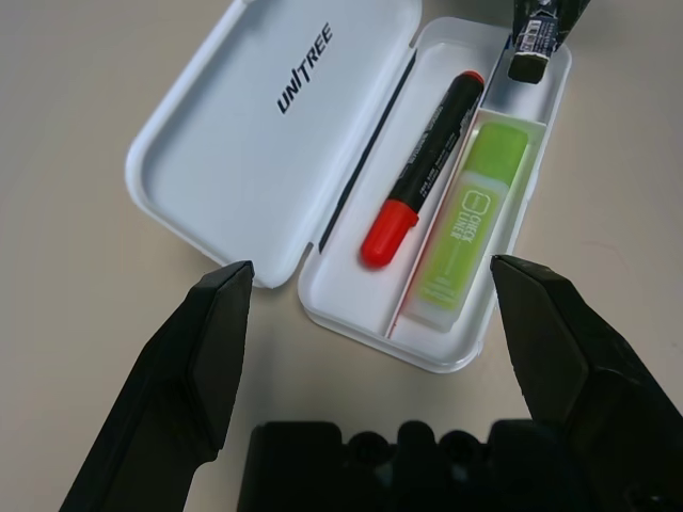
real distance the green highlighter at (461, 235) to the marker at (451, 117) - 3 inches
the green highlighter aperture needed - 1 inch
